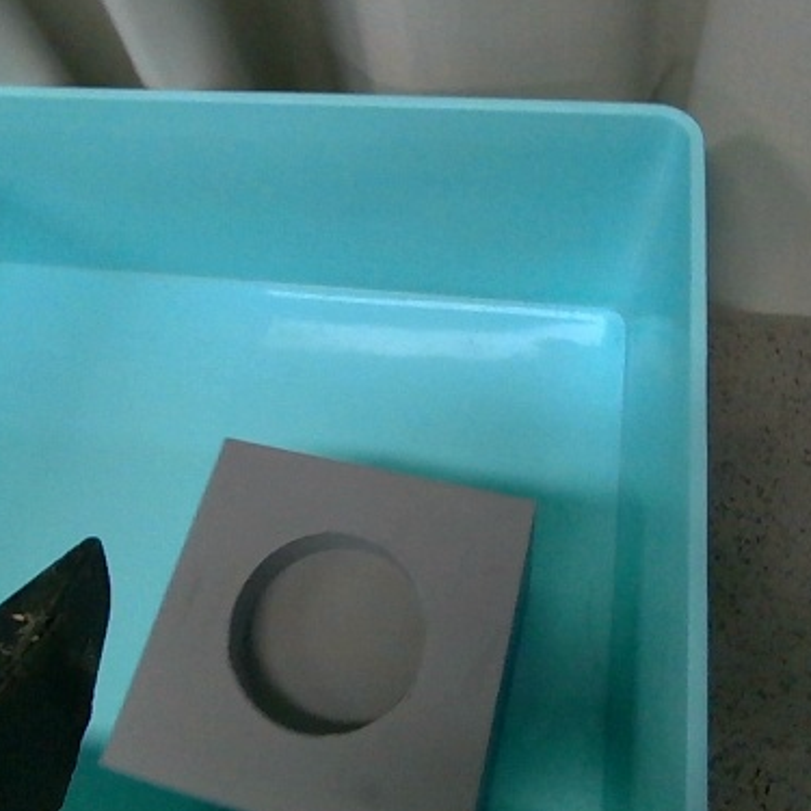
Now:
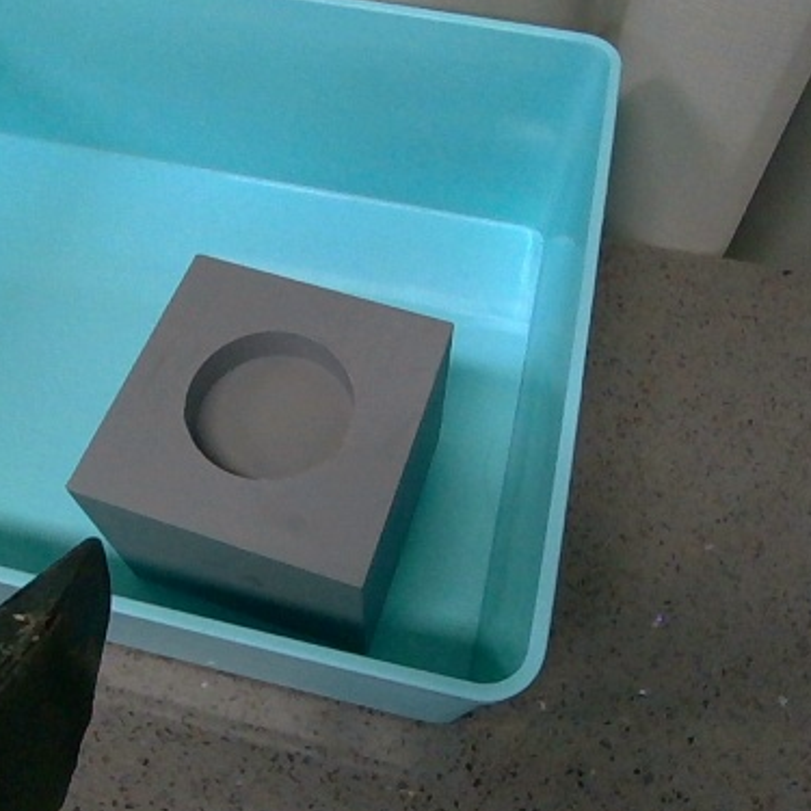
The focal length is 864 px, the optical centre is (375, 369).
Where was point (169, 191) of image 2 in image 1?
[199, 310]
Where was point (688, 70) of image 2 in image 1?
[785, 128]
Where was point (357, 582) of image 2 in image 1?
out of view
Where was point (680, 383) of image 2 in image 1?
[808, 486]
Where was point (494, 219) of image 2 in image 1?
[564, 304]
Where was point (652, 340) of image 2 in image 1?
[767, 434]
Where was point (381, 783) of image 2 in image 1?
out of view
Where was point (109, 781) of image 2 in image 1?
out of view
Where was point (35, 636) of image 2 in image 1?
on the gripper
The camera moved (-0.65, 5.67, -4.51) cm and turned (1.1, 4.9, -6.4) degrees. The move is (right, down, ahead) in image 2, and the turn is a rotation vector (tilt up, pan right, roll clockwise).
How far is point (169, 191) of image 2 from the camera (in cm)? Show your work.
In image 1: (199, 310)
Lens distortion: small
Corrected for the turn = (199, 310) rotated by (-1.1, -4.9, 6.4) degrees = (128, 302)
Parallax in y = 302 − 191 = 111 px
Pixels from centre = 302 − 369 = -67 px
Depth = (focal length × move down − pixels from centre × move ahead) ÷ parallax = (864 × 5.67 − (-67) × (-4.51)) ÷ 111 = (4898.88 − 302.17) ÷ 111 = 4596.71 ÷ 111 = 41.4 cm
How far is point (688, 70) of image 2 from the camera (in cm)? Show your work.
In image 1: (785, 128)
Lens distortion: small
Corrected for the turn = (785, 128) rotated by (-1.1, -4.9, 6.4) degrees = (718, 195)
Parallax in y = 195 − 70 = 125 px
Pixels from centre = 195 − 369 = -174 px
Depth = (focal length × move down − pixels from centre × move ahead) ÷ parallax = (864 × 5.67 − (-174) × (-4.51)) ÷ 125 = (4898.88 − 784.74) ÷ 125 = 4114.14 ÷ 125 = 32.9 cm
